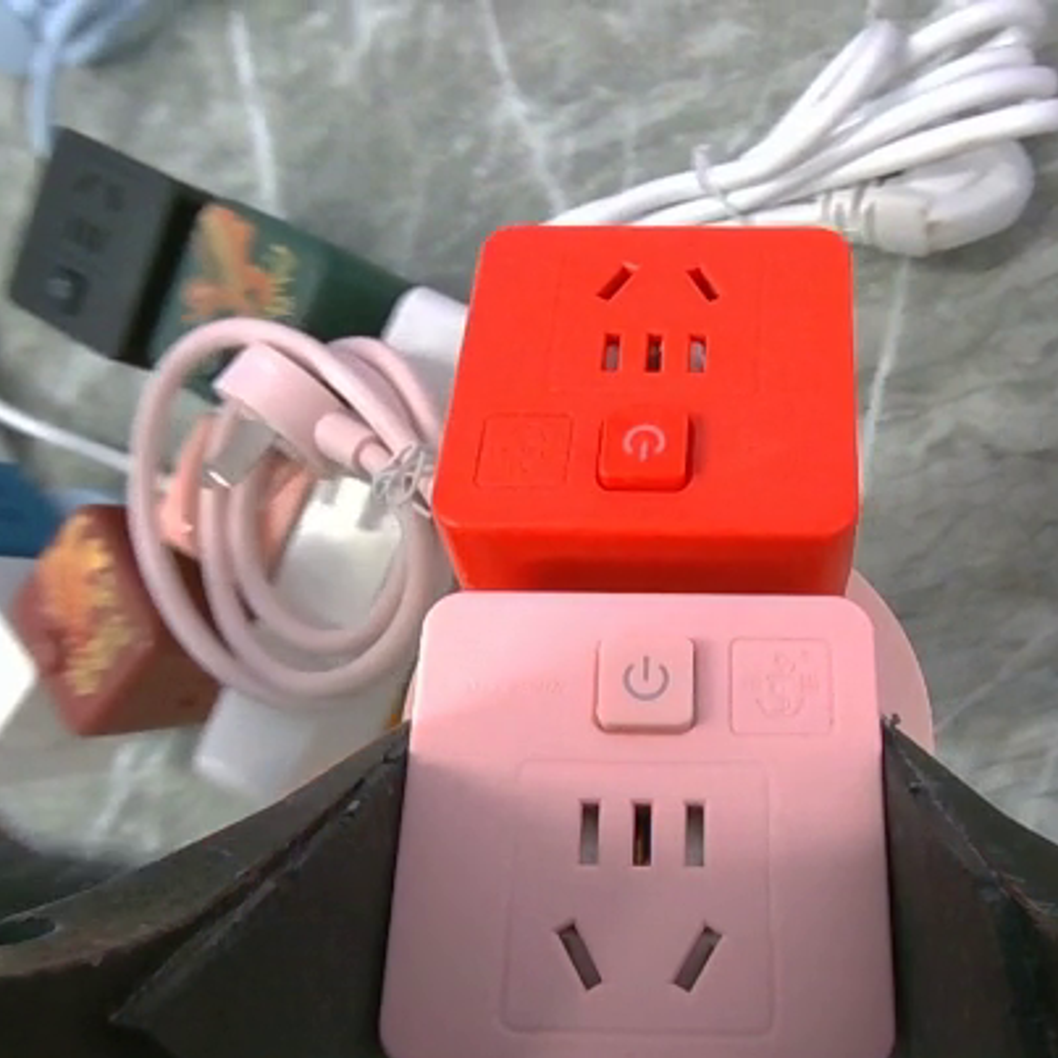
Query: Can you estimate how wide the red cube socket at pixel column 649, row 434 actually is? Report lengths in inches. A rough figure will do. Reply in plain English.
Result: Edge to edge, the red cube socket at pixel column 649, row 434 spans 2 in.
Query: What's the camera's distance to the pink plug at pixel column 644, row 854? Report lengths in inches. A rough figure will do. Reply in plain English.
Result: The scene depth at the pink plug at pixel column 644, row 854 is 5 in.
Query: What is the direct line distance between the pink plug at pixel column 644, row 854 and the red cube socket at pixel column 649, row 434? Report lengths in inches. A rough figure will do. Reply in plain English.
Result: The segment joining the pink plug at pixel column 644, row 854 and the red cube socket at pixel column 649, row 434 has a length of 2 in.
